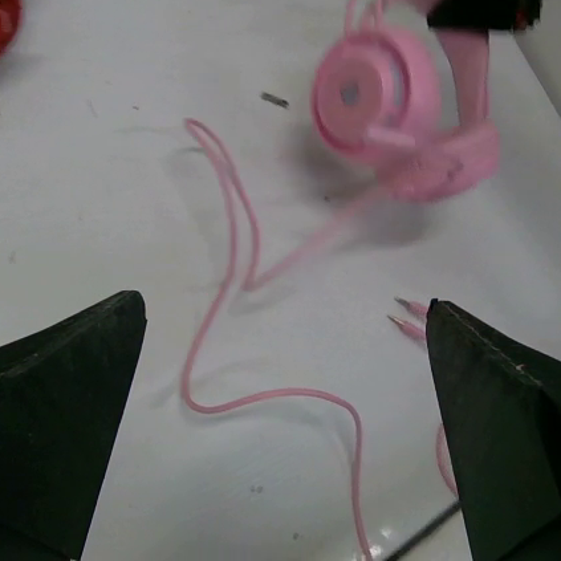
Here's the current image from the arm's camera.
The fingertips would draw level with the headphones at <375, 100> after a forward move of 253 mm.
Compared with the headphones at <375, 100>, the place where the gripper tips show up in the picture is lower.
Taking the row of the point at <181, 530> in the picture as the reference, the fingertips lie above it.
